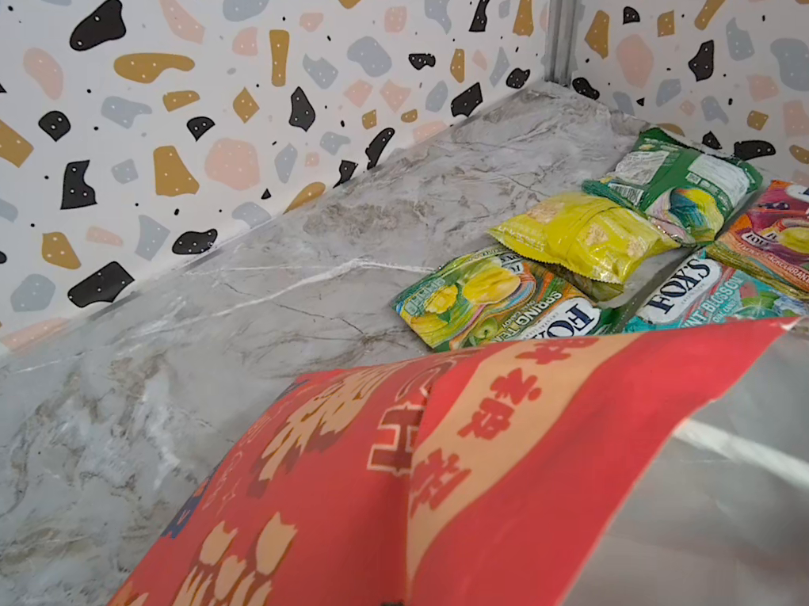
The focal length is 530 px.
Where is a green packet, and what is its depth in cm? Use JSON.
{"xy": [489, 299], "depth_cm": 44.7}
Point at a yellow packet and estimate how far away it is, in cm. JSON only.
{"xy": [579, 233], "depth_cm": 46.2}
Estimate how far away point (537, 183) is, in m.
0.592
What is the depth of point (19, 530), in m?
0.364
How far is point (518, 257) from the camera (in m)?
0.476
